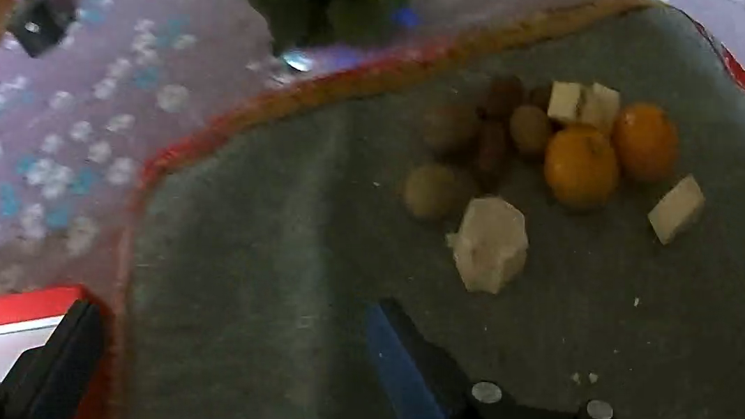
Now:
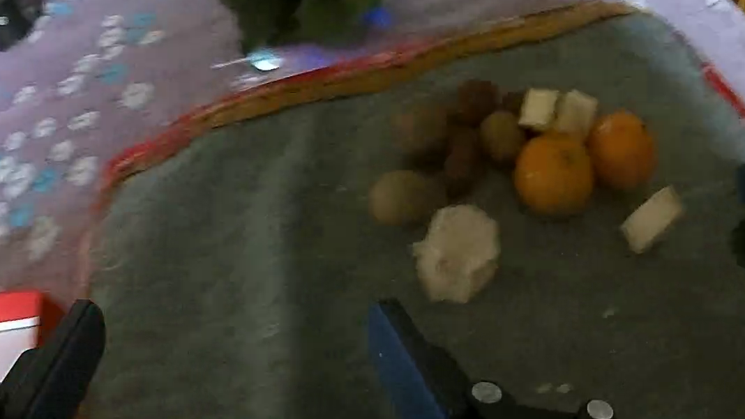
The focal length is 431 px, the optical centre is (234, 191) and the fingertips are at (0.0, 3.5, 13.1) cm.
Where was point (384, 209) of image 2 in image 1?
[416, 202]
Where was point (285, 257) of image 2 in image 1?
[321, 250]
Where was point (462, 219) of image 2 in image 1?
[491, 211]
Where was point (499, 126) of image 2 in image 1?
[526, 120]
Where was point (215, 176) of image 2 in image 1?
[251, 174]
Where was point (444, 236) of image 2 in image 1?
[474, 228]
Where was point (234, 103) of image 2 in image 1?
[267, 103]
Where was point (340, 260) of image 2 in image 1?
[375, 252]
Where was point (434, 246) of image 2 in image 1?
[466, 238]
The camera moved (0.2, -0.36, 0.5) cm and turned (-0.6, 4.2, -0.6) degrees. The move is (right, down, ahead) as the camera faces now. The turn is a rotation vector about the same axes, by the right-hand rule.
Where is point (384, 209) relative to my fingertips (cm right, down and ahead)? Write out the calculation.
Match in image 1: (416, 202)
Lens distortion: small
With the camera's turn undone = (416, 202) rotated by (0.6, -4.2, 0.6) degrees = (380, 199)
Shift in y = 199 - 209 = -10 px
Pixels from centre = 199 - 191 = 8 px
Depth = (focal length * move down - pixels from centre * move ahead) / shift = (431 * (-0.36) - 8 * 0.5) / (-10) = (-155.16 - 4) / (-10) = -159.16 / (-10) = 15.9 cm
Right of the camera ~ 5.8 cm
Down from the camera ~ 0.7 cm
From the fingertips = (right, down, depth) - fingertips = (5.8, 0.7, 15.9) - (0.0, 3.5, 13.1) = (5.8, -2.8, 2.8) cm
Is that point where the fingertips would close? no
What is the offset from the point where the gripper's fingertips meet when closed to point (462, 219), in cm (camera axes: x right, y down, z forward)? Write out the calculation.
Match in image 1: (491, 211)
Lens distortion: too large to triangulate
Depth by eye ~ 13.7 cm
Right of the camera ~ 8.1 cm
Down from the camera ~ 1.0 cm
From the fingertips = (right, down, depth) - fingertips = (8.1, 1.0, 13.7) - (0.0, 3.5, 13.1) = (8.1, -2.5, 0.6) cm
Is that point where the fingertips would close? no
